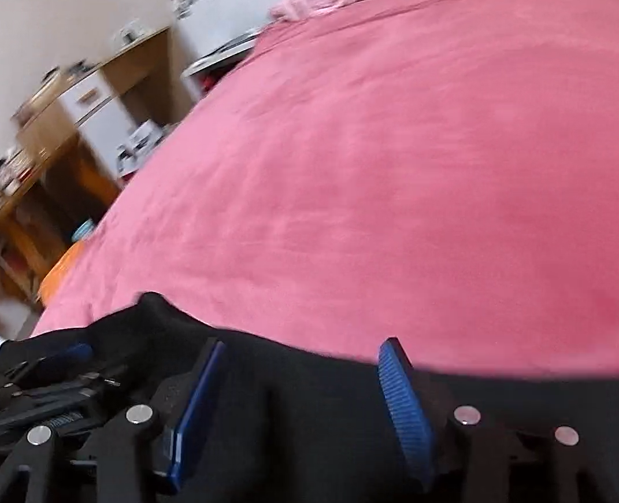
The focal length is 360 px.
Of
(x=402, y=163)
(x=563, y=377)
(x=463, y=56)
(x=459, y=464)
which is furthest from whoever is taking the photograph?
(x=463, y=56)

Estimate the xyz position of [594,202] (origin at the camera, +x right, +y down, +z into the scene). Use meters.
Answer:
(0.179, -0.032, 0.169)

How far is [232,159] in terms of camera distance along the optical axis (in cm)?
38.9

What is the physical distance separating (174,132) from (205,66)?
1.166m

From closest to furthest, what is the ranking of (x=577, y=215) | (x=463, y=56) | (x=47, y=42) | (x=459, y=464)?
(x=459, y=464)
(x=577, y=215)
(x=463, y=56)
(x=47, y=42)

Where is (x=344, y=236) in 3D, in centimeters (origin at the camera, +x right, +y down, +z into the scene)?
(2.3, -1.0, 23.4)

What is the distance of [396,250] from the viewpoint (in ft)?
0.686

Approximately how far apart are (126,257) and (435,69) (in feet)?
1.372

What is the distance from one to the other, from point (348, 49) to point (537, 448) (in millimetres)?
651

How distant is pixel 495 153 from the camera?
0.232m

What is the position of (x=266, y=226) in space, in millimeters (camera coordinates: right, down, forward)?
(-33, -19, 275)

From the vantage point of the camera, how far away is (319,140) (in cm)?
33.8

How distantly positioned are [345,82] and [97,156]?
1.273 m

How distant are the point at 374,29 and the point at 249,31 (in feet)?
3.843

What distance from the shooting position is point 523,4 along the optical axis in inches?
20.25

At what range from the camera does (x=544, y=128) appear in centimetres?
23.1

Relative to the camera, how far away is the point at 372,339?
0.176 meters

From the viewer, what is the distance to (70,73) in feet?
3.948

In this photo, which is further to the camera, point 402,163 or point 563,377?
point 402,163

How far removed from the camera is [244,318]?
21.9cm

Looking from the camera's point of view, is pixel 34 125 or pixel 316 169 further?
pixel 34 125

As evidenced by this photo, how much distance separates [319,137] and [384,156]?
0.089 m

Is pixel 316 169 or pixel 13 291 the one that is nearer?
pixel 316 169
